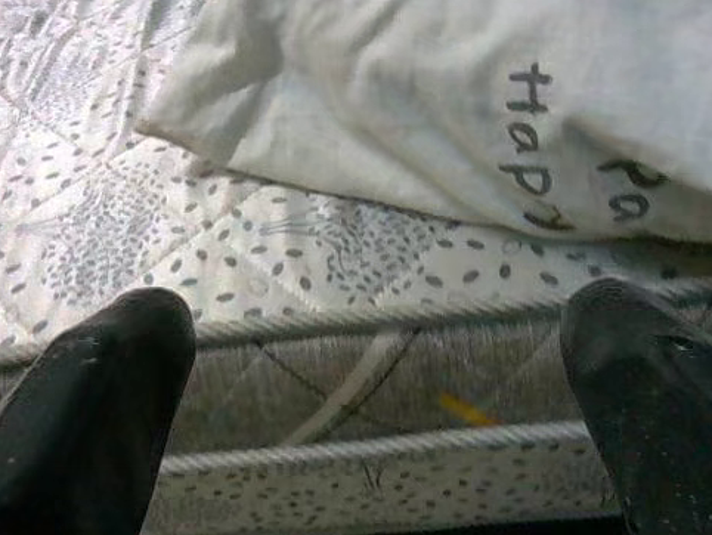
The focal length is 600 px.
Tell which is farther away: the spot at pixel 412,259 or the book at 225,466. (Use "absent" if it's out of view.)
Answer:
absent
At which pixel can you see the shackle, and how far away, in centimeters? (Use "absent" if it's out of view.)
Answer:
absent
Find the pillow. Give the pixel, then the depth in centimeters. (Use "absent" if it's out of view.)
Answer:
486,67, 22.8 centimetres
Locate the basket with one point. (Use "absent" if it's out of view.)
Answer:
absent
